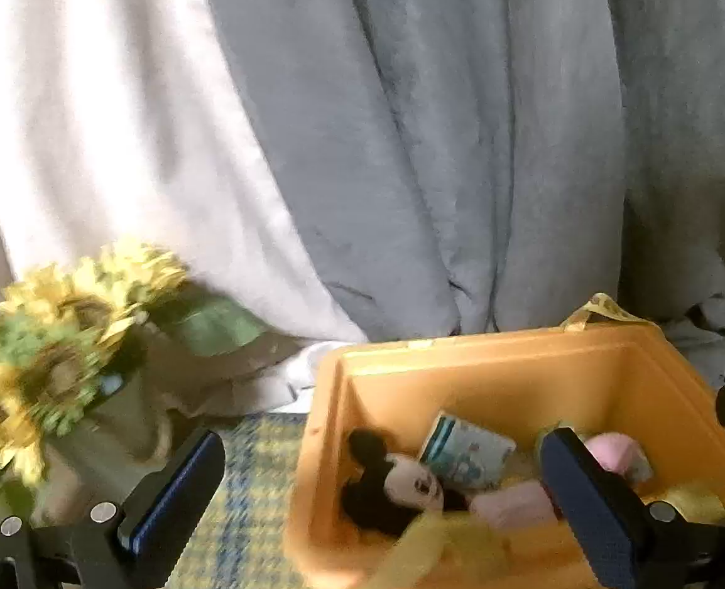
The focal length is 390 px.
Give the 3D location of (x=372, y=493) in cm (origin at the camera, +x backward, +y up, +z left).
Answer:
(-22.1, -12.5, -0.5)

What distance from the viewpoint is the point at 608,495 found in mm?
64

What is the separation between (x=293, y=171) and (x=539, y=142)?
20.9 centimetres

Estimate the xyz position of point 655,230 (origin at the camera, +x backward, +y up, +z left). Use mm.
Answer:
(-305, 71, -294)

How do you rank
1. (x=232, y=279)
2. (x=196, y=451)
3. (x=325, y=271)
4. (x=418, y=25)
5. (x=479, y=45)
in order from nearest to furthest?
(x=196, y=451), (x=418, y=25), (x=479, y=45), (x=232, y=279), (x=325, y=271)

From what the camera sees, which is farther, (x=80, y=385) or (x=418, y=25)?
(x=418, y=25)

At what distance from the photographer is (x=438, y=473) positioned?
287 mm

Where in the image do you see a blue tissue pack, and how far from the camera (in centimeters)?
(468, 449), 28.6 centimeters

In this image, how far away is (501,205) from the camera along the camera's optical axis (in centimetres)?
32.0

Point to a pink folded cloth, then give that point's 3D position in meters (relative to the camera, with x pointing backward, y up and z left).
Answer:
(512, 503), at (-0.214, -0.137, -0.099)

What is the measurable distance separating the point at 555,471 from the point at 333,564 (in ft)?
0.37

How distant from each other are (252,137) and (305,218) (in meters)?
0.11

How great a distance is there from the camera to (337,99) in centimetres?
26.6

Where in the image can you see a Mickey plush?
[409,481]

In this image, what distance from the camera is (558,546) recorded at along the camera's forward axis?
0.13m

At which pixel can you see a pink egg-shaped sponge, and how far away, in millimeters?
[616, 456], 231 millimeters

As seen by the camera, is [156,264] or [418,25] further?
[156,264]

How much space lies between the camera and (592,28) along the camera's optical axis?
0.648ft

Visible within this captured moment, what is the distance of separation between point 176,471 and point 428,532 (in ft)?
0.35

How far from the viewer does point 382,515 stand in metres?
0.21

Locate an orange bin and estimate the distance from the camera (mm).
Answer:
(487,362), 295 mm

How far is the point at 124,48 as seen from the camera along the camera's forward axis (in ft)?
0.86
